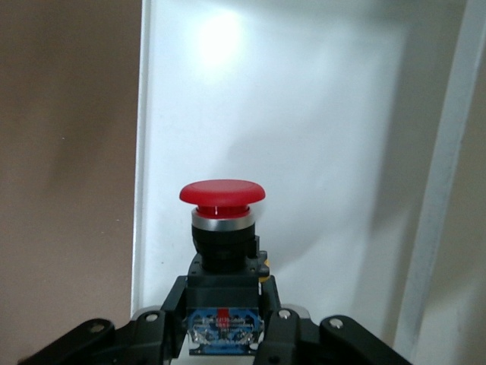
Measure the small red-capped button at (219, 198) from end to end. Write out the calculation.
True span ≈ 3.7 cm
Endpoints: (181, 198), (262, 198)
Apparent span = 262 − 181 = 81 px
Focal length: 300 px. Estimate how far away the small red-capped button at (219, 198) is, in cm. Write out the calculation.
Distance = focal length × true span / apparent span = 300 × 3.7 / 81 = 13.7 cm
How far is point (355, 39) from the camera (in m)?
0.199
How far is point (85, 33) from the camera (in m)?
0.307
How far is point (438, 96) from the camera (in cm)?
20.9
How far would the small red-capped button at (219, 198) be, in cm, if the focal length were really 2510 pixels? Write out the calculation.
Distance = focal length × true span / apparent span = 2510 × 3.7 / 81 = 114.7 cm
